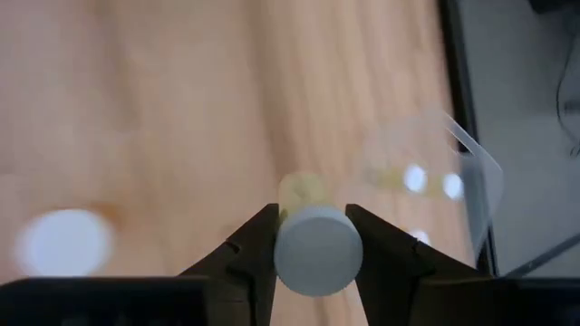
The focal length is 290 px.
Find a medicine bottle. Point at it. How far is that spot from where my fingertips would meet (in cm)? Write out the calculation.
Where the fingertips would meet: pixel (315, 215), depth ~ 10.9 cm
Medicine bottle: pixel (317, 246), depth ~ 8.1 cm
Ahead = object depth - fingertip depth = 8.1 - 10.9 = -2.8 cm
Right of the fingertips ~ -0.2 cm
Down from the fingertips ~ 0.4 cm
Straight-line distance = sqrt(ahead**2 + right**2 + down**2) = sqrt((-2.8)**2 + (-0.2)**2 + 0.4**2) = 2.8 cm
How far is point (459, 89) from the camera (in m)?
0.389
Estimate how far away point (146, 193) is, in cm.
24.7
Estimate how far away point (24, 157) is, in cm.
21.5
